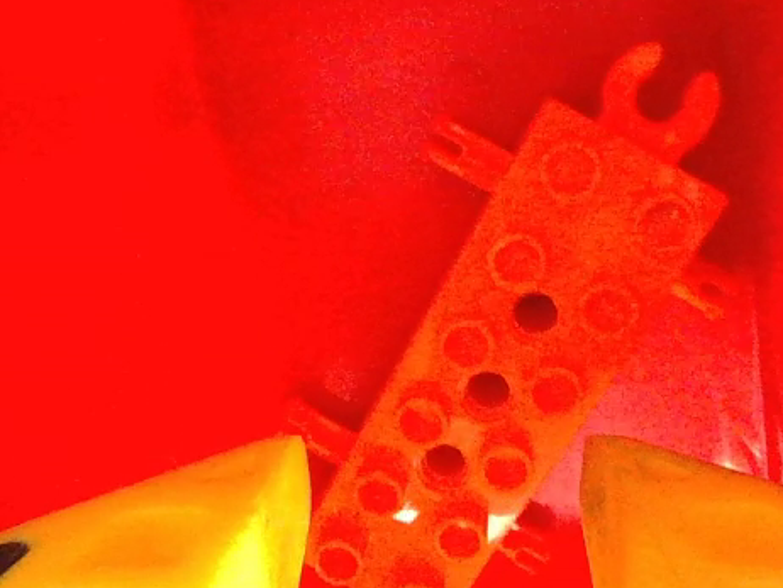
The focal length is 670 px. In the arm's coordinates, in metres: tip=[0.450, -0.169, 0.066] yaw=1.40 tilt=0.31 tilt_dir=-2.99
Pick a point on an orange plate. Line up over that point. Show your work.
Orange plate: at (524, 355)
Going straight down, the gripper lands at: (454, 407)
Offset right in the image ≈ 0.011 m
Offset up in the image ≈ 0.010 m
Image right, in the arm's axes = (cos(yaw), sin(yaw)) = (cos(1.40), sin(1.40)) = (0.170, 0.985)
Image up, in the arm's axes = (-sin(yaw), cos(yaw)) = (-0.985, 0.170)
Move = offset right × image right + offset up × image up = 0.011 × (0.170, 0.985) + 0.010 × (-0.985, 0.170) = (-0.008, 0.013) m
Target = tip + move = (0.450, -0.169) + (-0.008, 0.013) = (0.442, -0.156) m
Length of the move = √((-0.008)² + 0.013²) = 0.015 m
Lined up already (within 0.02 m)? 0.015 < 0.02, so yes
